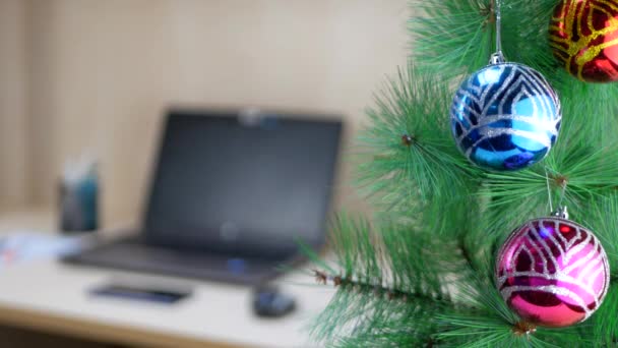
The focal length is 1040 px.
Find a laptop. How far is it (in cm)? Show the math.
Pixel: (231, 195)
Opposite edges: (70, 263), (341, 132)
Apparent size = √((341 - 70)² + (263 - 132)²) = 301 px
Actual size ≈ 48.5 cm
Depth = focal length × actual size / apparent size = 1040 × 48.5 / 301 = 167.6 cm
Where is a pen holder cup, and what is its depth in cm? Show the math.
Pixel: (79, 206)
Opposite edges: (76, 231), (83, 178)
Apparent size = √((83 - 76)² + (231 - 178)²) = 53 px
Actual size ≈ 8.8 cm
Depth = focal length × actual size / apparent size = 1040 × 8.8 / 53 = 172.7 cm
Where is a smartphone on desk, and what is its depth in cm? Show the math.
Pixel: (140, 293)
Opposite edges: (89, 290), (189, 295)
Apparent size = √((189 - 89)² + (295 - 290)²) = 100 px
Actual size ≈ 13.0 cm
Depth = focal length × actual size / apparent size = 1040 × 13.0 / 100 = 135.2 cm
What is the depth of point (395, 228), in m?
0.920
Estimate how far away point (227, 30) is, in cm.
182.5
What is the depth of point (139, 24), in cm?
188.9
